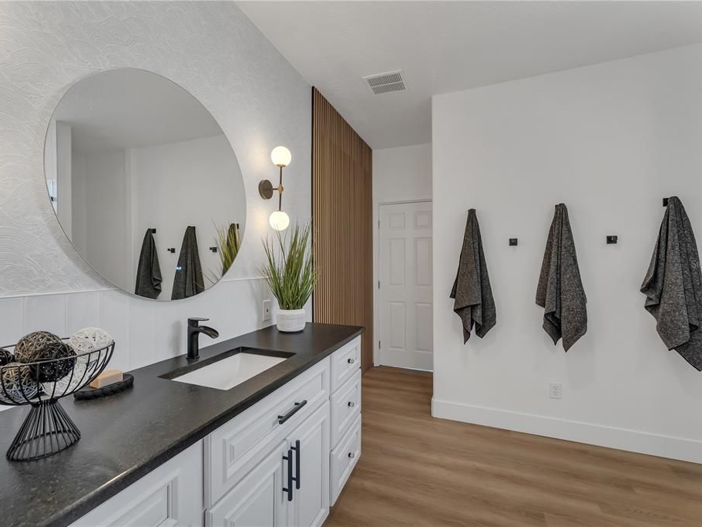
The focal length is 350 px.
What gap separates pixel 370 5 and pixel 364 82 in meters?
0.80

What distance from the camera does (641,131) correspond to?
247cm

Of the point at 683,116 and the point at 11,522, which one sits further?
the point at 683,116

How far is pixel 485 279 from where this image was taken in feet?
9.14

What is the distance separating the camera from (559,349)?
8.72 ft

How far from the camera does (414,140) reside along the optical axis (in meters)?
4.02

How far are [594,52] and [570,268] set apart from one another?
1.45m

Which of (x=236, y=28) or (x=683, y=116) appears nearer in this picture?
(x=236, y=28)

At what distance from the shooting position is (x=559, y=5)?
1951mm

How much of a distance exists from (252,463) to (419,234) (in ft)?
11.3

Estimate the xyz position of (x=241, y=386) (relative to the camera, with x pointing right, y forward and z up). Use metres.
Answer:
(-0.36, 1.14, -0.40)

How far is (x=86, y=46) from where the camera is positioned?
1.15 m

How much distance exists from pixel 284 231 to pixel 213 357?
1080 millimetres

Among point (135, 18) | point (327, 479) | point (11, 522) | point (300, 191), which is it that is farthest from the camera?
point (300, 191)

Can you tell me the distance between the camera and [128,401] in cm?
100

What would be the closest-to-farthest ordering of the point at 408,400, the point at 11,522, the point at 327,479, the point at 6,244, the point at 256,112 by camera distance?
the point at 11,522 → the point at 6,244 → the point at 327,479 → the point at 256,112 → the point at 408,400

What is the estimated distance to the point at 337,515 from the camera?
5.83ft

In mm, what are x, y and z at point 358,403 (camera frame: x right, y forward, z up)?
(45, 2186, -866)

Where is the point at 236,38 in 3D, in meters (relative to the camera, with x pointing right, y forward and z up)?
(-0.63, 1.92, 1.23)

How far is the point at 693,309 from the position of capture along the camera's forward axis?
2223 mm

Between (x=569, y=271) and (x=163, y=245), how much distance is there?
254 cm

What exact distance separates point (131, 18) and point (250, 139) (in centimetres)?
78
